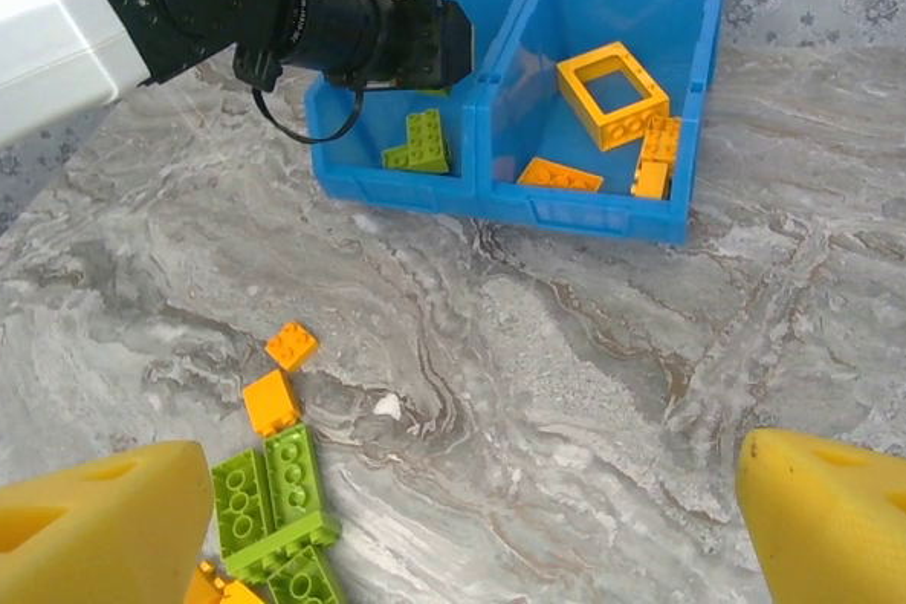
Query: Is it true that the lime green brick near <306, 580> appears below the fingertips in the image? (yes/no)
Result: Yes.
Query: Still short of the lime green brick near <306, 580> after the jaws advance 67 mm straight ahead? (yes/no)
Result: Yes
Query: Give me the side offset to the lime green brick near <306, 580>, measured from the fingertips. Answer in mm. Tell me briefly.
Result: Probably 97 mm left.
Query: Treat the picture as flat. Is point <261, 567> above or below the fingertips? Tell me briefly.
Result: In the picture, point <261, 567> is below the fingertips.
